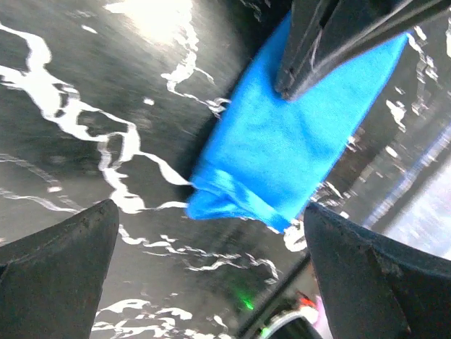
The gripper's remaining advance to be level with the cloth seen at (278, 140) is 4.3 centimetres.
Centering the tool tip on the cloth seen at (278, 140) calls for a sideways translation of 3.8 centimetres right.
